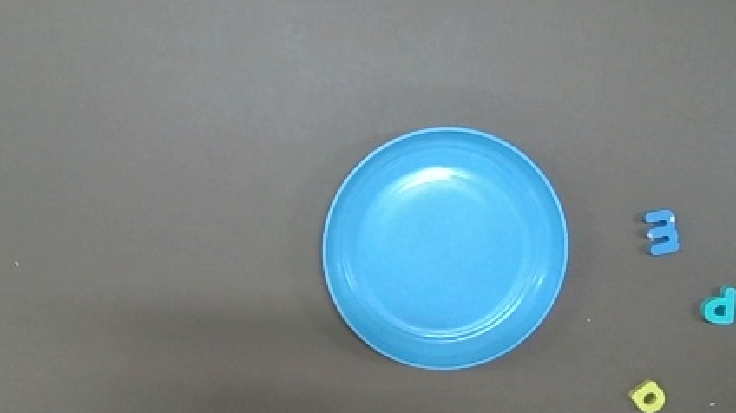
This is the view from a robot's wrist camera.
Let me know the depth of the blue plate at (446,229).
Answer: Approximately 55.7 cm.
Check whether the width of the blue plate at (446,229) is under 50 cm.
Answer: yes
